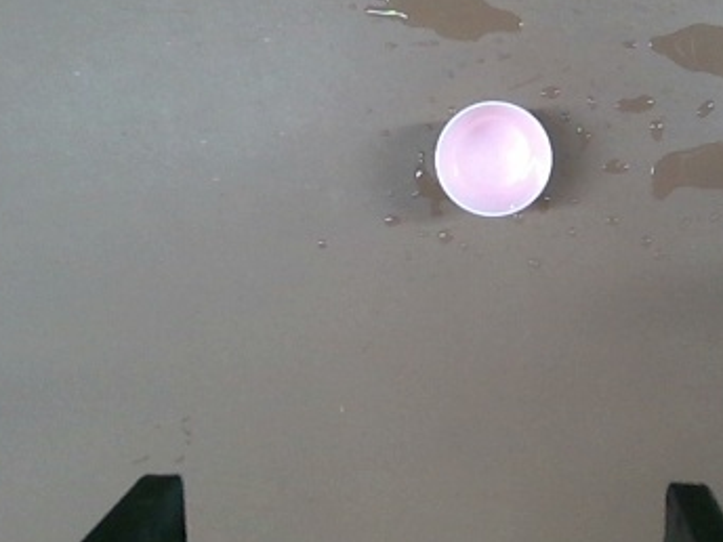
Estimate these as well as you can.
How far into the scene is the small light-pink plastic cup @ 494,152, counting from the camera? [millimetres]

About 564 mm.

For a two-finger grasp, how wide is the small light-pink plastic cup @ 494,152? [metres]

About 0.079 m.

